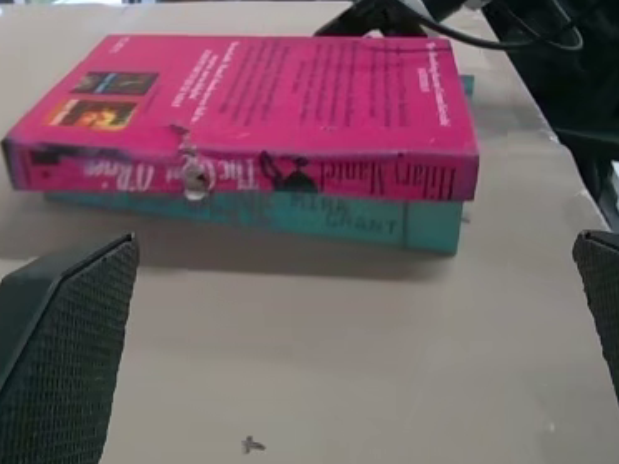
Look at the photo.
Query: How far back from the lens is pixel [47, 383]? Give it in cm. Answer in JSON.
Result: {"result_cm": 6.9}
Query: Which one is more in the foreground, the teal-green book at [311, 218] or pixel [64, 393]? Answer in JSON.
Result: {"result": "pixel [64, 393]"}
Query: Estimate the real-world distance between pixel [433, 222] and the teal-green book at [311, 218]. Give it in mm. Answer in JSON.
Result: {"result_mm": 60}
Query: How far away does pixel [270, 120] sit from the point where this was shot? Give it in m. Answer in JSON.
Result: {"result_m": 0.335}
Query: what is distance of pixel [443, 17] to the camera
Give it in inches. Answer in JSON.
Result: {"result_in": 18.6}
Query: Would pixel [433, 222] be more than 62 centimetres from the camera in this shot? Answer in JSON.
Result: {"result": false}
